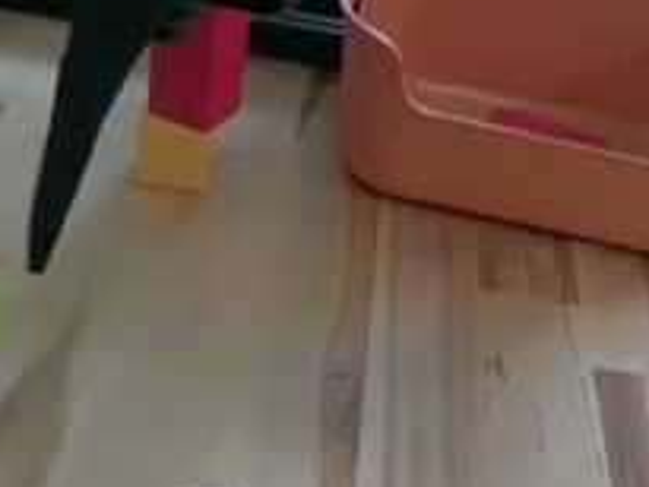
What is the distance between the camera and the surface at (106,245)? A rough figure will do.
416 mm.
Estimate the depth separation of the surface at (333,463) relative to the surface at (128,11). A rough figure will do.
90 mm.
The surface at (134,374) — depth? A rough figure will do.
354 mm.
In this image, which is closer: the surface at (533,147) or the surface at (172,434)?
The surface at (172,434).
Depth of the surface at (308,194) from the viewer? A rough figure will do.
468 mm.
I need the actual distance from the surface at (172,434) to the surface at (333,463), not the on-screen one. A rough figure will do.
53 mm.
